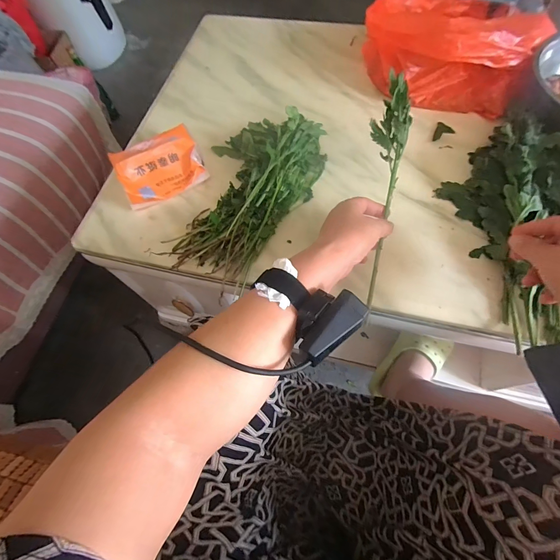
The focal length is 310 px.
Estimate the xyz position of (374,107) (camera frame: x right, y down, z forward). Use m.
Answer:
(0.168, -0.308, 0.553)

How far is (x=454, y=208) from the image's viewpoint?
45.9 cm

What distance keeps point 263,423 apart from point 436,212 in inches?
14.88

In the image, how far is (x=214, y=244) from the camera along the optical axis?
432 mm

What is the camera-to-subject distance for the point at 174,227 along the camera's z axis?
485 millimetres

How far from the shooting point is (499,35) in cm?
46.4

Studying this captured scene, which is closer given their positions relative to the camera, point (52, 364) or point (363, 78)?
point (363, 78)

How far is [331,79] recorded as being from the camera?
59.8 centimetres

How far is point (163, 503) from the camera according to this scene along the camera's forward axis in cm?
20.3

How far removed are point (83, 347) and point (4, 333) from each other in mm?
332

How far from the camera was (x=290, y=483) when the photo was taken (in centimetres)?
42.9

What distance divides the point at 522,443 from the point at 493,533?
0.254 ft

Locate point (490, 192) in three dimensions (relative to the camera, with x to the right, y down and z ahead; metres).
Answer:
(0.301, -0.125, 0.445)

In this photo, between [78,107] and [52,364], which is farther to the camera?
[52,364]

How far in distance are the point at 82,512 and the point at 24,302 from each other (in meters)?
0.86

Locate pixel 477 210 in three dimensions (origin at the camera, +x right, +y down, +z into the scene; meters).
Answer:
(0.283, -0.099, 0.444)

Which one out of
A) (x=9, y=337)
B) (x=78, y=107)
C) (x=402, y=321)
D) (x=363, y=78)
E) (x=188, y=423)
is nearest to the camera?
(x=188, y=423)

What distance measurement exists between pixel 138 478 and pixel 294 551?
0.30 m

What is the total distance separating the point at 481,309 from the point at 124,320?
3.777 feet

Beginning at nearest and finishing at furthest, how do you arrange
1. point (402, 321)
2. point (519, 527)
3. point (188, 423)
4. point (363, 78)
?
point (188, 423), point (519, 527), point (402, 321), point (363, 78)

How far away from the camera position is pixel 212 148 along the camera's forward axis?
0.54 m

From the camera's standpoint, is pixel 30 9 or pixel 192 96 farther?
pixel 30 9

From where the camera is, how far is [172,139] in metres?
0.48
